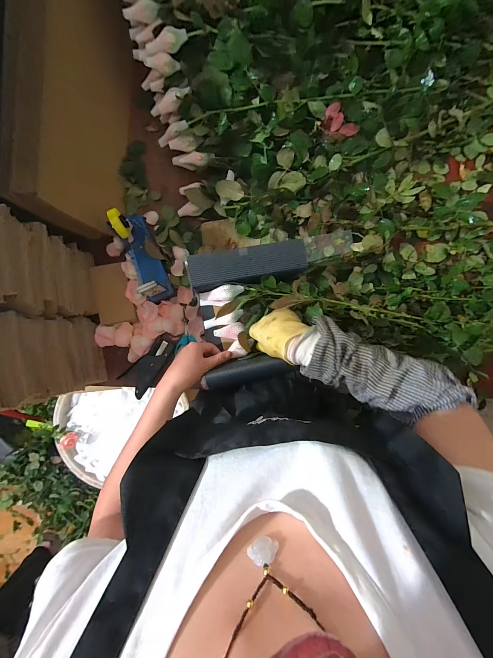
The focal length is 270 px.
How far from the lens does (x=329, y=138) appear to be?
60.3 centimetres

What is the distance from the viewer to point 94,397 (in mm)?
1160

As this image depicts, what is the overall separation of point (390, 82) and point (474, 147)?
28.1 centimetres

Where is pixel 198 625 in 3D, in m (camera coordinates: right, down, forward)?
(-0.030, 0.185, 0.167)

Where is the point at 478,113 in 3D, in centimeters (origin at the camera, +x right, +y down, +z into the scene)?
(55.2, -51.3, 63.6)

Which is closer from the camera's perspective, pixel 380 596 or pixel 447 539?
pixel 380 596

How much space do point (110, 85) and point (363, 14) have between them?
55.2cm

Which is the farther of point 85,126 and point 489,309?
point 489,309

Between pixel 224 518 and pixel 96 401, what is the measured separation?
113.5cm

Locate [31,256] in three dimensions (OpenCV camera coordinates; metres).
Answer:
(-0.381, -0.128, 0.472)

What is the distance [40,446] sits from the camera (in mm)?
1373

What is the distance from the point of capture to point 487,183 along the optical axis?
678 mm

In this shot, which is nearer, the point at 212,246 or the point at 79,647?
the point at 79,647

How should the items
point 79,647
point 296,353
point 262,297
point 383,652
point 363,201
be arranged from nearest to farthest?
point 383,652 < point 79,647 < point 296,353 < point 262,297 < point 363,201

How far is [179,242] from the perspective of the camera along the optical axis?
0.641 m

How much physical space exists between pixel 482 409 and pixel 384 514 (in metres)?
1.093

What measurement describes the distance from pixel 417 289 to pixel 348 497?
1.924ft

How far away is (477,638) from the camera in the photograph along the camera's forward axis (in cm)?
14.8

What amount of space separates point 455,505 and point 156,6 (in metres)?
0.881

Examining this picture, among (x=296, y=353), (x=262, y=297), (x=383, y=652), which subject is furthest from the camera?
(x=262, y=297)

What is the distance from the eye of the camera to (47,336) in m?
0.496

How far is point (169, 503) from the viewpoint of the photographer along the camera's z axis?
0.790 feet

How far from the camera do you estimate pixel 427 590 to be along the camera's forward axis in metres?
0.165
